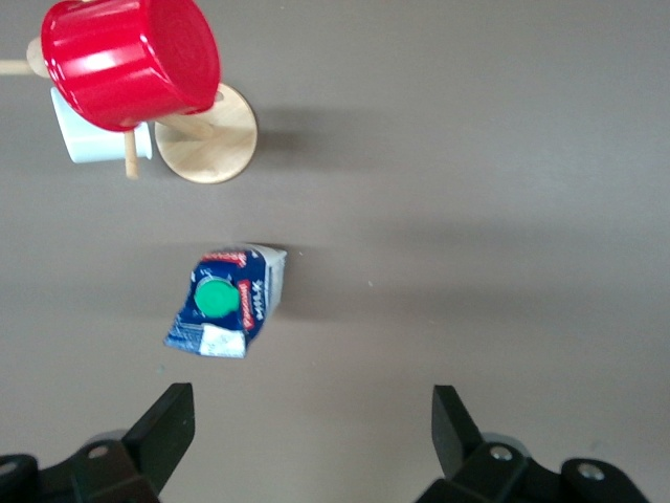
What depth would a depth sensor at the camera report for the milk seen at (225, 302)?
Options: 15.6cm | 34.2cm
34.2cm
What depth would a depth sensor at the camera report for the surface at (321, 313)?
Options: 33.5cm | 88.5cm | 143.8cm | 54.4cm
54.4cm
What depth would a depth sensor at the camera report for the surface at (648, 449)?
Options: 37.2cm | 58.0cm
58.0cm
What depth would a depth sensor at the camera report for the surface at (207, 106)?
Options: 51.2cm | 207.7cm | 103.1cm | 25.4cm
25.4cm
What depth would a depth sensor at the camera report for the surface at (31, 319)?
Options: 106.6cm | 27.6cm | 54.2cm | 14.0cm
54.2cm
